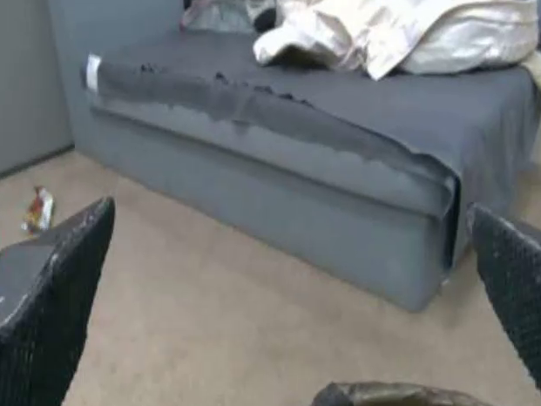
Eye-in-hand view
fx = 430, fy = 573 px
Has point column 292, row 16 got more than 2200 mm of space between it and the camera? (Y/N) N.
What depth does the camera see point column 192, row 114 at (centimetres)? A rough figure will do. 110 cm.
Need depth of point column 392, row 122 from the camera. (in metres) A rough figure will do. 0.79 m.
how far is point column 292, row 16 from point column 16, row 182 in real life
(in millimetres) 1088 mm.
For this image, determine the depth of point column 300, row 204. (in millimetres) 972 mm.
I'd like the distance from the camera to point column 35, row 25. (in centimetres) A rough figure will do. 153 cm.
